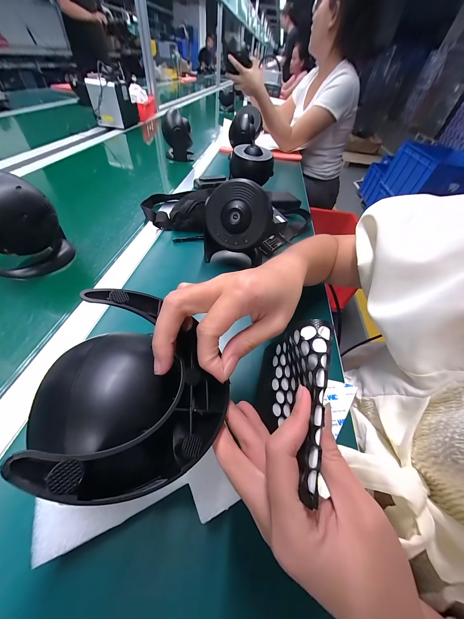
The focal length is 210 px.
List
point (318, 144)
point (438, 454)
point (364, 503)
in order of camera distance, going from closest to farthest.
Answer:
point (364, 503) < point (438, 454) < point (318, 144)

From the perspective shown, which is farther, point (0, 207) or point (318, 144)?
point (318, 144)

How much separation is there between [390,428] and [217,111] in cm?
232.3

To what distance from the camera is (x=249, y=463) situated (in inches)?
5.06

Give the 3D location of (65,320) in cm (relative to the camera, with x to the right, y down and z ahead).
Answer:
(-23.9, 1.6, 30.3)

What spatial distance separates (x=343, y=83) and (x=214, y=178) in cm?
76.2

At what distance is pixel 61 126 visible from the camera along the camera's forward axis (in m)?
1.279

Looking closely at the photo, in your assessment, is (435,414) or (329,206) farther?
(329,206)

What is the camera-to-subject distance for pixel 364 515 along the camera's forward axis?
0.342 ft

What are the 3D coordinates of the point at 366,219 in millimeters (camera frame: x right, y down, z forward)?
(163, -109, 256)

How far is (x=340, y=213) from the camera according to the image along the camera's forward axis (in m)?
1.027

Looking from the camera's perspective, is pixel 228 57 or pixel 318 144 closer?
pixel 228 57

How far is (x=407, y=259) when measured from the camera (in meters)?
0.202

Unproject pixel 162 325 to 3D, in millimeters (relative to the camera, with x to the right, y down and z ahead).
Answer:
(-41, 10, 126)

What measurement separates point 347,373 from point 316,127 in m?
1.101

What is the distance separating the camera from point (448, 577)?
0.490 ft

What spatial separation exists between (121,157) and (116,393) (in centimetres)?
126.2

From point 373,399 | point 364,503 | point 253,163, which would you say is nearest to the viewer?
point 364,503

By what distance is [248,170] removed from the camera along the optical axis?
56.9 cm

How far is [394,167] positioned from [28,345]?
2.570m

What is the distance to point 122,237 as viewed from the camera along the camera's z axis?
0.443 metres

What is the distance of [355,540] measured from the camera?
0.099 meters

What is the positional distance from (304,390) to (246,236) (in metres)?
0.282
